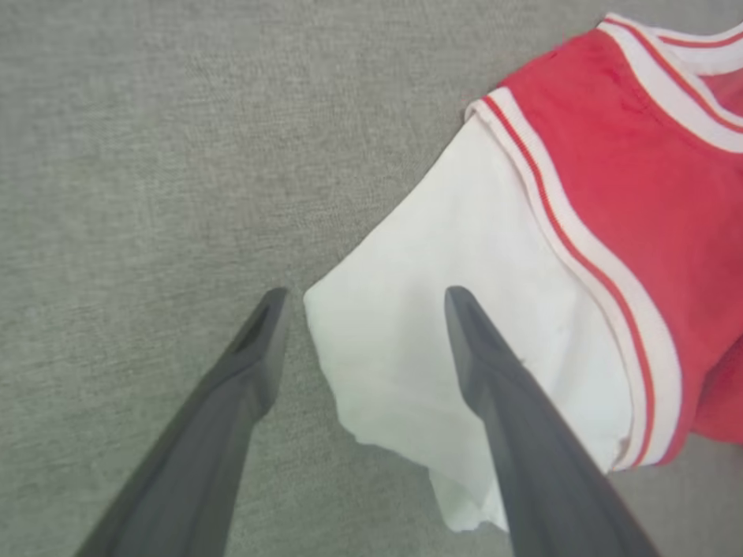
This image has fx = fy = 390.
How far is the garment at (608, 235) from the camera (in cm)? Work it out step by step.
Physical span ≈ 17.7 cm
Edge pixels: (573, 39), (650, 463)
Apparent span = √((650 - 573)² + (463 - 39)²) = 431 px
Depth = focal length × physical span / apparent span = 390 × 17.7 / 431 = 16.0 cm
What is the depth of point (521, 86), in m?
0.154
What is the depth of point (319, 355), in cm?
12.6
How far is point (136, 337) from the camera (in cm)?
11.4
